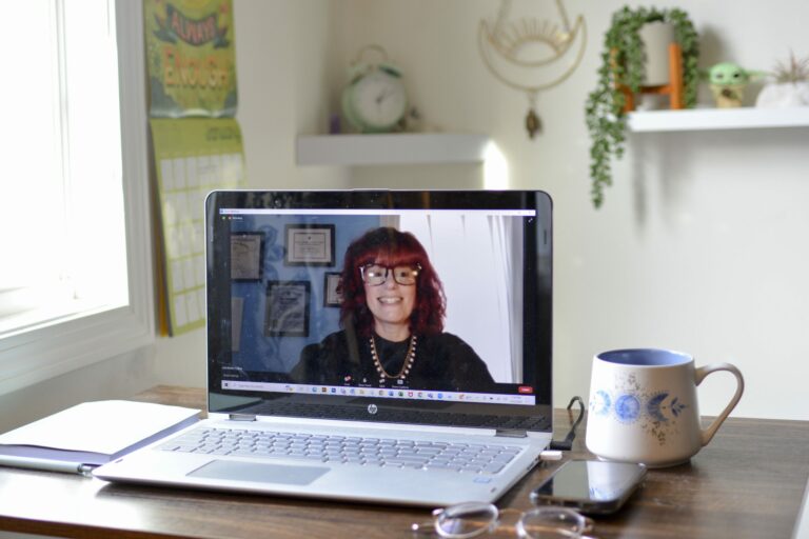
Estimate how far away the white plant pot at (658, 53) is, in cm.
245.5
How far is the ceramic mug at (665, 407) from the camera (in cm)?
118.1
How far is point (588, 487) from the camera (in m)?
1.073
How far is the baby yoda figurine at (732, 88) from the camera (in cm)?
240.6
